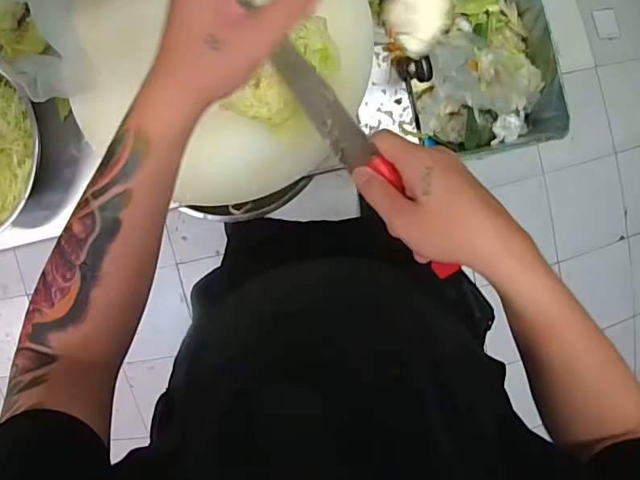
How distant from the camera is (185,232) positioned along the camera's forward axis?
1.475 m

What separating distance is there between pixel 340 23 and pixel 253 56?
0.772ft

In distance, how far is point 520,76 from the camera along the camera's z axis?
84.3 cm

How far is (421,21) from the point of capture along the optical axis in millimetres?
336

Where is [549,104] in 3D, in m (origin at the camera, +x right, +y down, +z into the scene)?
(0.448, -0.251, 0.871)

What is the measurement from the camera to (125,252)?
34.6cm

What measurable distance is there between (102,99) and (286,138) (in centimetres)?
21.9

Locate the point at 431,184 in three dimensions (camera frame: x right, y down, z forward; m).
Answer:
(0.083, -0.041, 0.364)

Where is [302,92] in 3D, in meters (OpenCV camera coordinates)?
(-0.016, -0.133, 0.438)

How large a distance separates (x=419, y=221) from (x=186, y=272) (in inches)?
46.14

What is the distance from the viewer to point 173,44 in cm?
28.8

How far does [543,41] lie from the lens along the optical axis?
0.829 meters

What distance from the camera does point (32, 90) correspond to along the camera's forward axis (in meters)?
0.521

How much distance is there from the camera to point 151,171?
0.328m

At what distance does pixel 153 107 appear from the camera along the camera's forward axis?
12.05 inches
